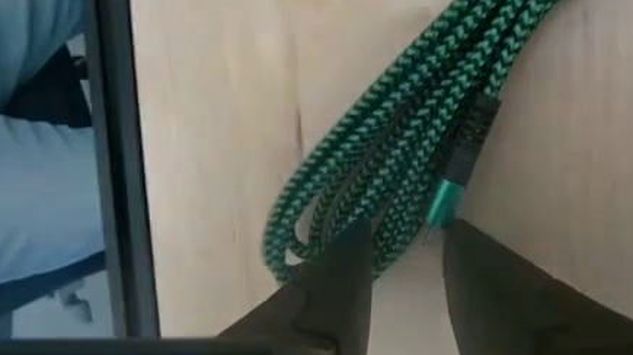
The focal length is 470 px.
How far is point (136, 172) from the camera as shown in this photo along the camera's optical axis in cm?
14.3

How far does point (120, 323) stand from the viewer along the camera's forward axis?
151 millimetres

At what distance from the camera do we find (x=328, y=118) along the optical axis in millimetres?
114

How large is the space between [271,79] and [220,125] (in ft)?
0.064

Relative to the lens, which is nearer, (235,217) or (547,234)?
(547,234)

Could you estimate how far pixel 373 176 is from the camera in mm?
103

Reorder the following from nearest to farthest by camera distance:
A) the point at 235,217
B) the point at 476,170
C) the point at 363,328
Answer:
1. the point at 363,328
2. the point at 476,170
3. the point at 235,217

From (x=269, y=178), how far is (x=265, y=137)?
1.1 centimetres

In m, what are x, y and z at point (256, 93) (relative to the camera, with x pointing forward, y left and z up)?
(0.123, 0.015, 0.022)

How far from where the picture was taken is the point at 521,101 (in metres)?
0.094

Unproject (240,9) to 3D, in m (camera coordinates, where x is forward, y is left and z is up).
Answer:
(0.122, 0.019, 0.043)

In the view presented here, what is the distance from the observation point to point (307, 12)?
114 mm

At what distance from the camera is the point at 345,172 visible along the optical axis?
4.19 inches

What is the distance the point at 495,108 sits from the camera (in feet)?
0.299

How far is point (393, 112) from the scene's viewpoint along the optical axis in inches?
3.85

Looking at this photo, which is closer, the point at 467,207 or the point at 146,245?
the point at 467,207

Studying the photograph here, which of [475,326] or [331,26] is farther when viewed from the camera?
[331,26]

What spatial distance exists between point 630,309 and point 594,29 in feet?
0.186

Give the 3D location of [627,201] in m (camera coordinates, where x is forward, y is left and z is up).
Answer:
(0.088, -0.062, -0.005)

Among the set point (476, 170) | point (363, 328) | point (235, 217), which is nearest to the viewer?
point (363, 328)

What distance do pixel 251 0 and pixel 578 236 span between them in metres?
0.095
